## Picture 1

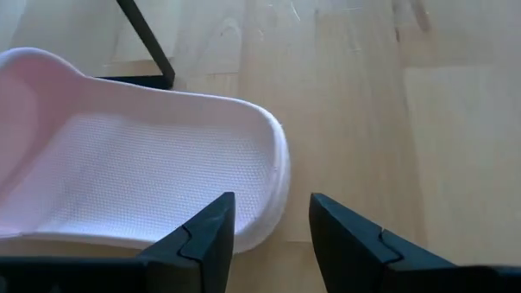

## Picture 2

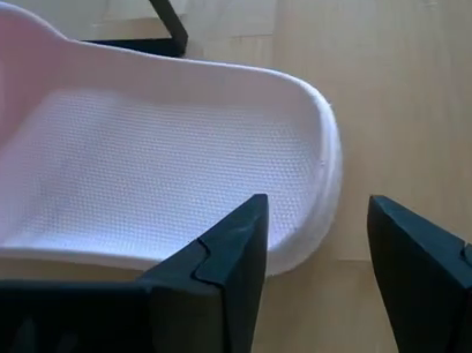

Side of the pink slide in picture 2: left.
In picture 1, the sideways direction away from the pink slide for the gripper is right.
